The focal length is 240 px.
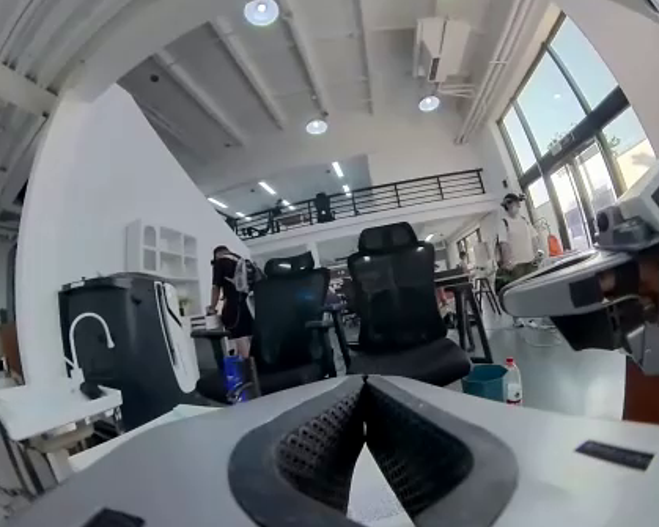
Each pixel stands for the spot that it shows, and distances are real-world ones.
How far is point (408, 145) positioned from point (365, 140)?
853 millimetres

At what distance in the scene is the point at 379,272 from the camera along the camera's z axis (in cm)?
135.3

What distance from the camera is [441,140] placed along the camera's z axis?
408.1 centimetres

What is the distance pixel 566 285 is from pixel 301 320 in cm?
135.9

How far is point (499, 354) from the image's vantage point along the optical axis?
165.9 centimetres

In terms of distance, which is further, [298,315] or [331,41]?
[331,41]

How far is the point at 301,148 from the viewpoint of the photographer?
457.6cm

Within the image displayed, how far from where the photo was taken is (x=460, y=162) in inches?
157.45

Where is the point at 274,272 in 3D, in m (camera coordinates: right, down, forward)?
(-0.374, 0.064, 1.600)

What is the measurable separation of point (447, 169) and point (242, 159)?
4.269 m

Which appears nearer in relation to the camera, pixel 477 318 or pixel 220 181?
pixel 477 318

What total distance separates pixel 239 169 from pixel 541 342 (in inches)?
225.65

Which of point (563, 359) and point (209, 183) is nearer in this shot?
point (563, 359)

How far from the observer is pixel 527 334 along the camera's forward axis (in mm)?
1817

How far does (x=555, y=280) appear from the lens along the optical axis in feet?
0.388

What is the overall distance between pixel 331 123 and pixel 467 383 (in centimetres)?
498.7

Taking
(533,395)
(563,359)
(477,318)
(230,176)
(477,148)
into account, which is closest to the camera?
(533,395)

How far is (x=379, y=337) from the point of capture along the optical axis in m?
1.273

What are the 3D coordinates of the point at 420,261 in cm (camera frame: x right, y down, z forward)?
(52.8, -0.9, 130.1)

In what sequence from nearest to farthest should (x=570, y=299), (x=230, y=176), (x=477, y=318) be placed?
(x=570, y=299)
(x=477, y=318)
(x=230, y=176)

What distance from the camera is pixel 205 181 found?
16.461ft

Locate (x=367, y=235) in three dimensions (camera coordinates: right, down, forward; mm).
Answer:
(230, -175, 1426)

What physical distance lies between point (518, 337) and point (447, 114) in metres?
4.536
